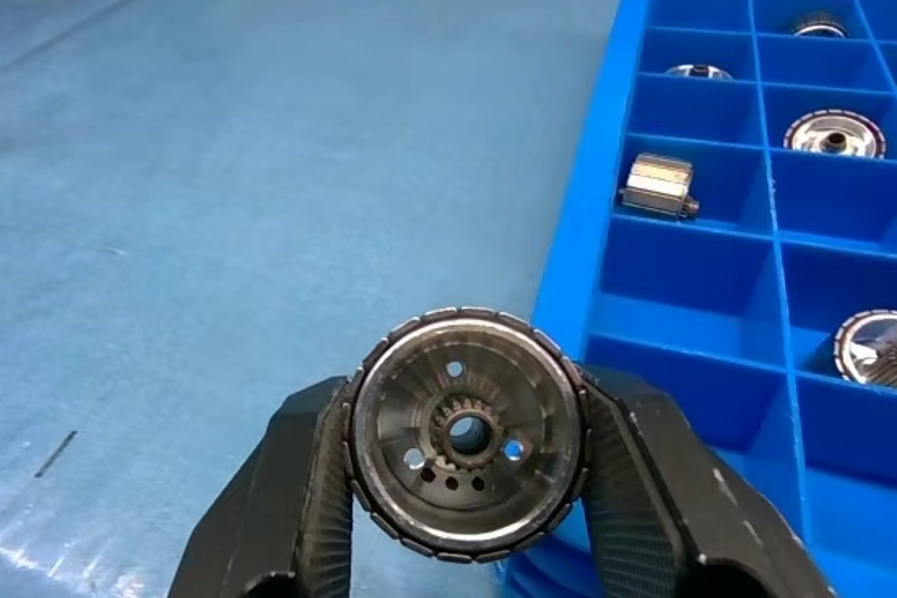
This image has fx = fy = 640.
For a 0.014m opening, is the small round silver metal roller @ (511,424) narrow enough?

no

